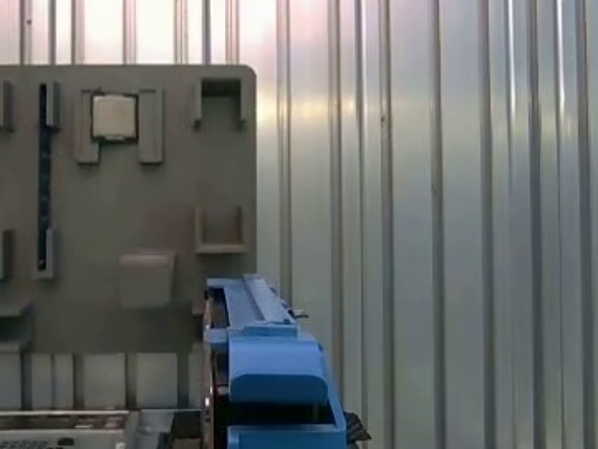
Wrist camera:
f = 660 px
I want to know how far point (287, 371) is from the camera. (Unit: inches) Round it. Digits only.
5
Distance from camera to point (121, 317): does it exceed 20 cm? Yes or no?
yes
